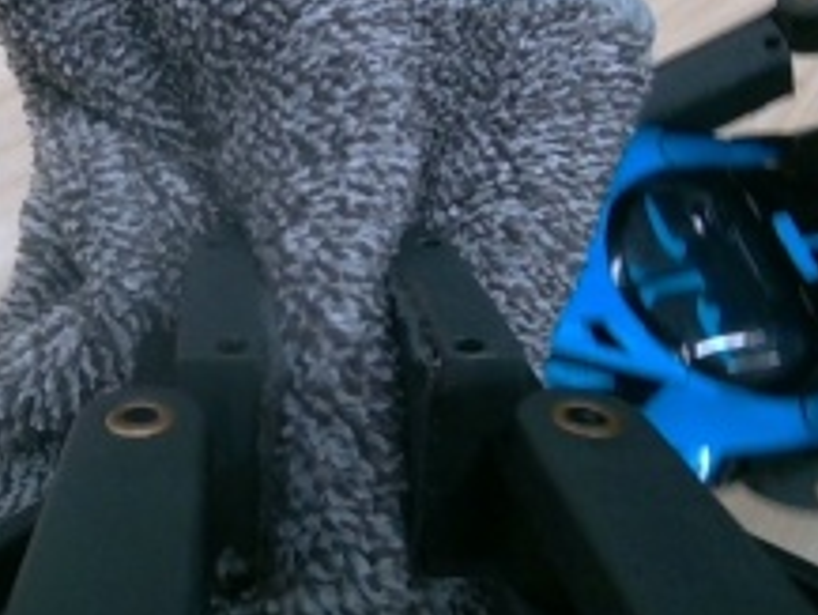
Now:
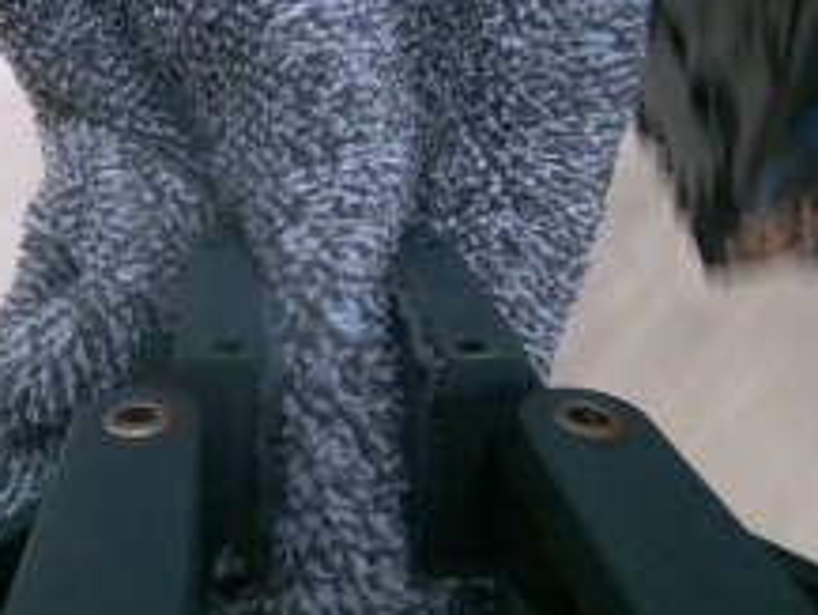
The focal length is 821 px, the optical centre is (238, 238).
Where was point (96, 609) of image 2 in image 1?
on the gripper
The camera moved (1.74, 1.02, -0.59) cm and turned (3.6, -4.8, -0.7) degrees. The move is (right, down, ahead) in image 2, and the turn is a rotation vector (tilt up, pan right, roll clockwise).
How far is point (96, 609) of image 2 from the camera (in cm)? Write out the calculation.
Match in image 1: it moves with the camera, so can't triangulate
Depth: about 5.0 cm
